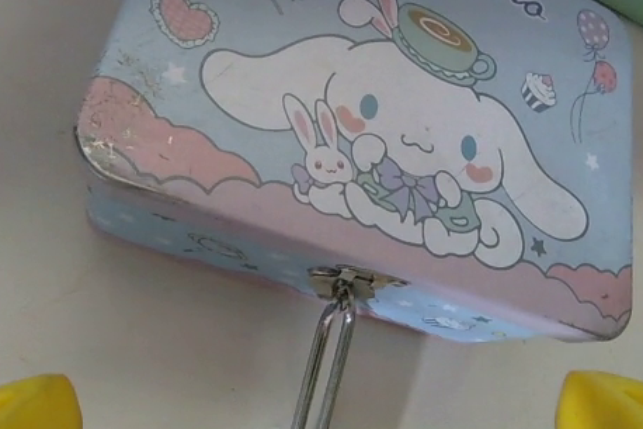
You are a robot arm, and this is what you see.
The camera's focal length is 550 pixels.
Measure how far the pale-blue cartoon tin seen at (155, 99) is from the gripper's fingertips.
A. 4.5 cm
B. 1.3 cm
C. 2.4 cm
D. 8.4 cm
D
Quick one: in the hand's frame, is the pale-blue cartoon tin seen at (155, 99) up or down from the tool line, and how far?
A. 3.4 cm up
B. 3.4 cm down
A
